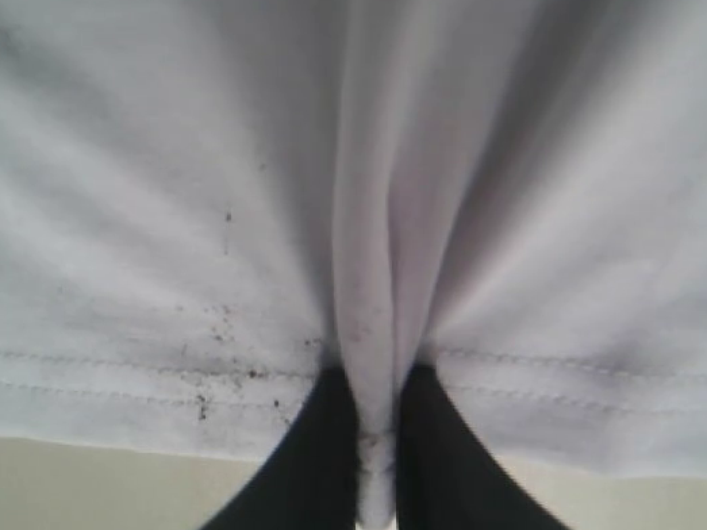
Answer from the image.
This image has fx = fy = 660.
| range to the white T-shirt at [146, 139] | 3.8 in |
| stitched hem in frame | yep |
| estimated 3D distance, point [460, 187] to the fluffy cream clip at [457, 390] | no fluffy cream clip visible |
